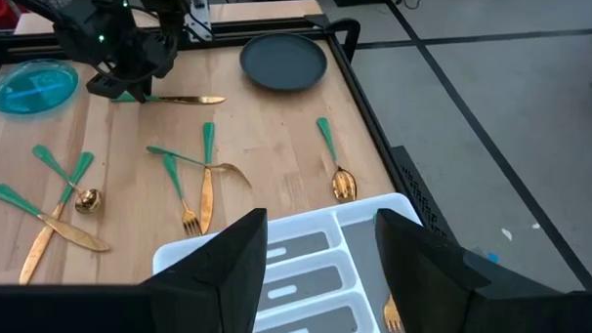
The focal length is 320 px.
When the spot at pixel x=526, y=215 and the spot at pixel x=435, y=4 are compared by camera distance, the farther is the spot at pixel x=435, y=4.
The distance from the camera to the spot at pixel x=317, y=96 is sixty-nine centimetres.
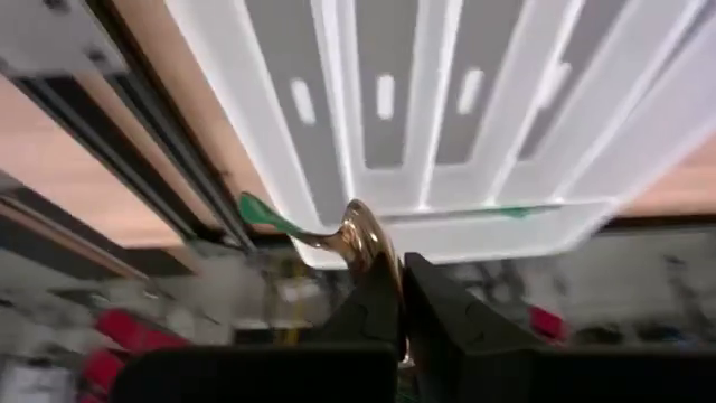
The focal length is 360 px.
When the spot at pixel x=256, y=57 and the spot at pixel x=171, y=301 are compared by camera distance, the farther is the spot at pixel x=171, y=301.
The distance from the camera to the spot at pixel x=582, y=178 is thirty-three centimetres.
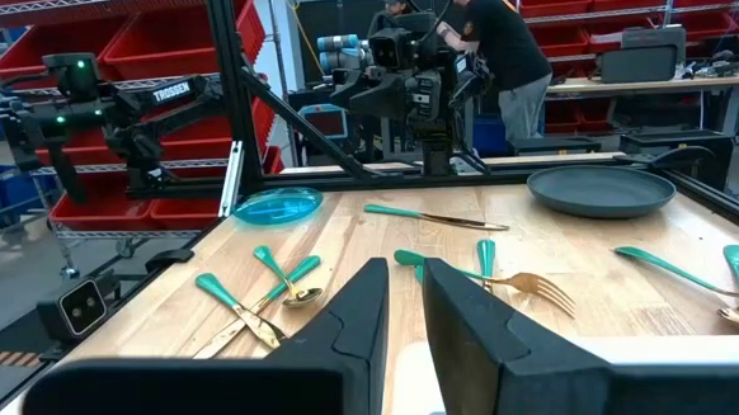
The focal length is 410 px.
When the spot at pixel x=665, y=295 and the spot at pixel x=316, y=231 are compared by camera distance, the farther is the spot at pixel x=316, y=231.
The distance from the camera to the spot at pixel x=417, y=185 is seventy-seven centimetres.
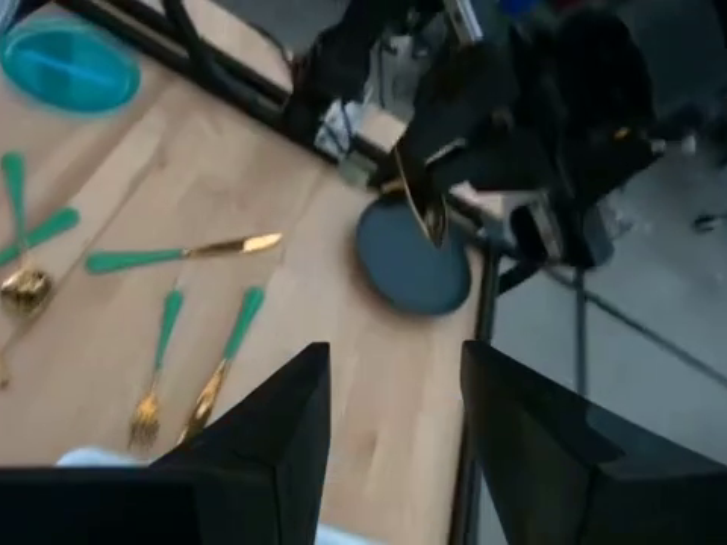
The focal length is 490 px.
When the spot at pixel x=595, y=295 and the spot at pixel x=373, y=305 are compared by camera distance, the farther is the spot at pixel x=595, y=295.
The distance from the camera to the spot at pixel x=206, y=189 is sixty-two centimetres.
